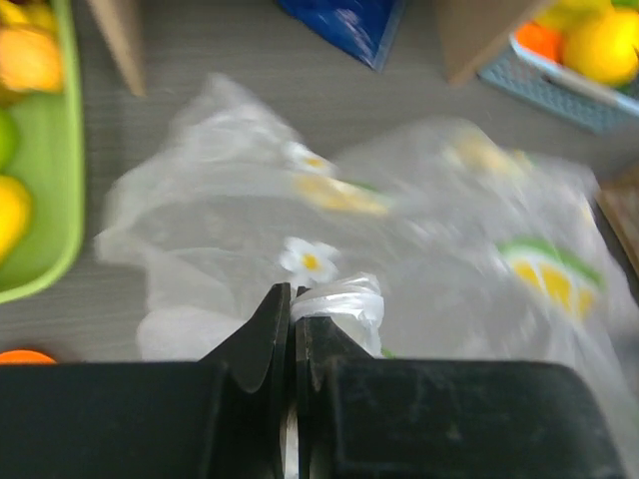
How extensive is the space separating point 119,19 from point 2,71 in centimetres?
11.8

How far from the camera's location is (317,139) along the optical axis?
51.1 cm

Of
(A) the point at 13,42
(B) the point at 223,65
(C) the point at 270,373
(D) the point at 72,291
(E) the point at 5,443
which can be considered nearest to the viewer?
(E) the point at 5,443

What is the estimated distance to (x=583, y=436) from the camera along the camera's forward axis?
0.104 ft

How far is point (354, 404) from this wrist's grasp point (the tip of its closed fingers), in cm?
11.7

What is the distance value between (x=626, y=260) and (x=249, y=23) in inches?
22.65

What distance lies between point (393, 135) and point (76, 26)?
384mm

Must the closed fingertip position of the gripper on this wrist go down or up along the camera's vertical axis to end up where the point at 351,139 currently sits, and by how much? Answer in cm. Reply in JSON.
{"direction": "up", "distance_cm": 13.9}

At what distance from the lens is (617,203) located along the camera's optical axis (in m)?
0.582

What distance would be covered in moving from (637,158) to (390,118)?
36.3cm

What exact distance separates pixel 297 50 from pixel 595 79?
0.345 m

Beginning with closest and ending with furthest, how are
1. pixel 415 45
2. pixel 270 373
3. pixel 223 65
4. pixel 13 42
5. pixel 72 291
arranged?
pixel 270 373 → pixel 13 42 → pixel 72 291 → pixel 223 65 → pixel 415 45

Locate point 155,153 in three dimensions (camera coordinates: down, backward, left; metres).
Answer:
(-0.095, -0.465, 0.181)

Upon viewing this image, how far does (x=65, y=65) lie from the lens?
0.378m

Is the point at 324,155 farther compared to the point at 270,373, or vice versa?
the point at 324,155

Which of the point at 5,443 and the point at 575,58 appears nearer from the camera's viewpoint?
the point at 5,443

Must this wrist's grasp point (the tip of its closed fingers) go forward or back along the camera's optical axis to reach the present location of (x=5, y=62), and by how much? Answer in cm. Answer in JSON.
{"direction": "forward", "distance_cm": 20.8}

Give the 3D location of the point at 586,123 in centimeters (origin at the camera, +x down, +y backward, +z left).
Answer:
(-15.5, -58.8, -35.5)

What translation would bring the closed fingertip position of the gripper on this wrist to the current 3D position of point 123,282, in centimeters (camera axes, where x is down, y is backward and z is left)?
(2.7, -29.3, 19.6)

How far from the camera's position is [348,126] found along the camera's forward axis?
52.2cm

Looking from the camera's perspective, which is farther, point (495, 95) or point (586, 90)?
point (495, 95)

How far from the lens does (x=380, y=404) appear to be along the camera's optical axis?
1.27 inches

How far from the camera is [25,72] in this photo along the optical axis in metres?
0.362

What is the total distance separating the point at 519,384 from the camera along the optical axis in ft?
0.111

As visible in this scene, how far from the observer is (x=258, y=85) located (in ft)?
1.648

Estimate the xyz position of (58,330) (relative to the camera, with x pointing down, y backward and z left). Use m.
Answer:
(0.093, -0.422, 0.266)

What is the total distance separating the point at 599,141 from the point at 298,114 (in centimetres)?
41.9
